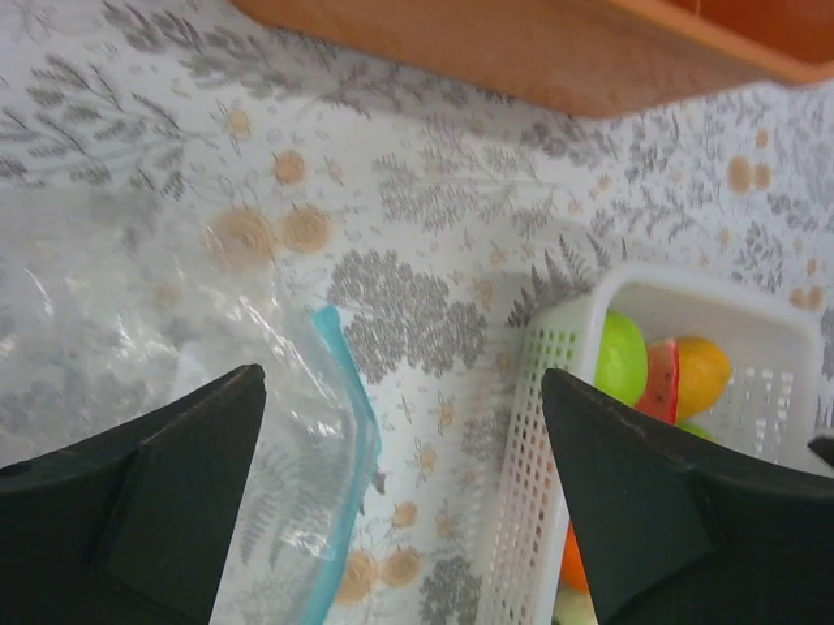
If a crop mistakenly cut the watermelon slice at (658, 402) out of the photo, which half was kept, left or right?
left

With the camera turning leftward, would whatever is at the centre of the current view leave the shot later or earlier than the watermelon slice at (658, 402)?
later

